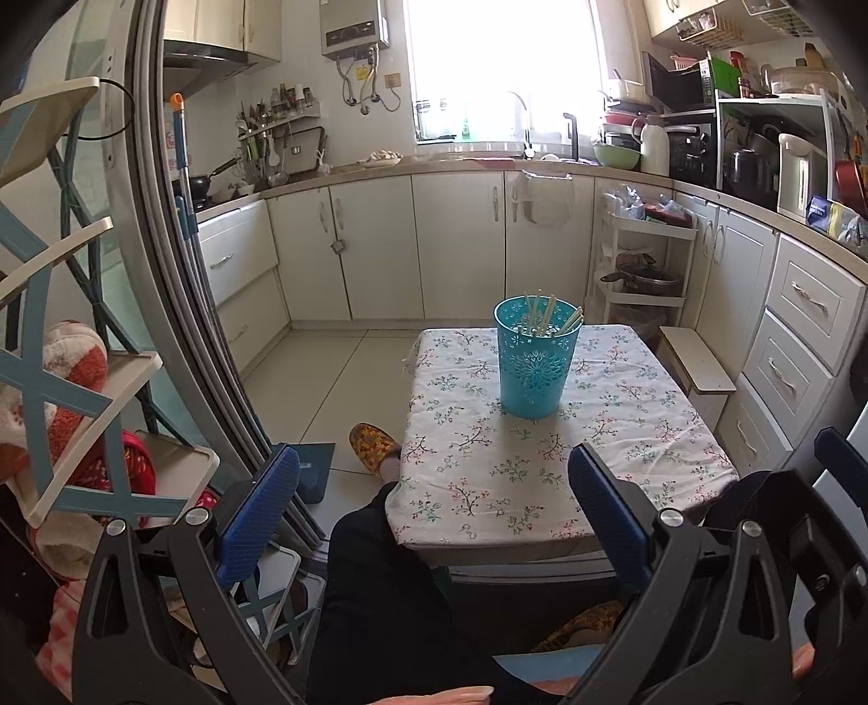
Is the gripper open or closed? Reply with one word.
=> Open
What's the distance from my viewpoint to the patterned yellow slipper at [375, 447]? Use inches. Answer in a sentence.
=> The image puts the patterned yellow slipper at [375, 447] at a depth of 34.6 inches.
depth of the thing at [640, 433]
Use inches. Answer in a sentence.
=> From the lens, the thing at [640, 433] is about 17.2 inches away.
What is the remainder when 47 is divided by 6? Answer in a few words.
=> The remainder is 5.
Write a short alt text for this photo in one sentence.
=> A gripper's view of a kitchen with white cabinets and a small table covered in a floral cloth.
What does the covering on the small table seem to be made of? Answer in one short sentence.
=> It seems to be made of fabric.
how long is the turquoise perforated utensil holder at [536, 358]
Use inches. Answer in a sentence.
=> The longest measurement of the turquoise perforated utensil holder at [536, 358] is around 7.6 inches.
